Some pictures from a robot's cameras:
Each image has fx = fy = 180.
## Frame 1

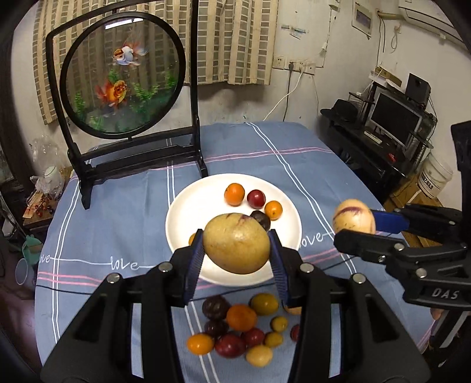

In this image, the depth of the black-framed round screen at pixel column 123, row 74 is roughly 27.0 centimeters.
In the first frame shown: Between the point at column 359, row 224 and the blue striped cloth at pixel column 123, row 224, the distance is 40.0 centimeters.
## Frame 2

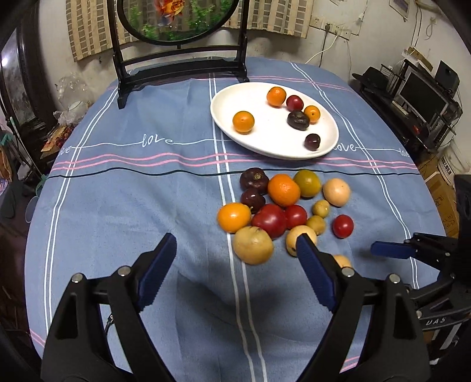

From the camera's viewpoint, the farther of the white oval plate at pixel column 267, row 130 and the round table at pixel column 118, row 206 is the white oval plate.
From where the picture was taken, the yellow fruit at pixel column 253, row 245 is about 17.2 centimeters away.
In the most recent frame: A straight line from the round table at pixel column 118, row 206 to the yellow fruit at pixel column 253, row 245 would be 19.4 centimeters long.
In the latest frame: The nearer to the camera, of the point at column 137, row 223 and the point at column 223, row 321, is the point at column 223, row 321.
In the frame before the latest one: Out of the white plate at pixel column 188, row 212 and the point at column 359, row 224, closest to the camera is the point at column 359, row 224.
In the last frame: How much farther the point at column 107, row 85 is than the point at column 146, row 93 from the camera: 47.0 centimeters.
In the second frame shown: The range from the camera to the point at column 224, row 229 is 20.5 centimeters.
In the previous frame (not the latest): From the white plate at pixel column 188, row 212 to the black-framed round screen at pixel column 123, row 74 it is 33.1 centimeters.
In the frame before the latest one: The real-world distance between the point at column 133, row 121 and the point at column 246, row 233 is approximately 39.4 centimeters.
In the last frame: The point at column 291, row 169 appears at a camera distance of 27.6 centimeters.
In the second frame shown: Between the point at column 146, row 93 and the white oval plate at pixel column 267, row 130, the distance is 34.5 centimeters.
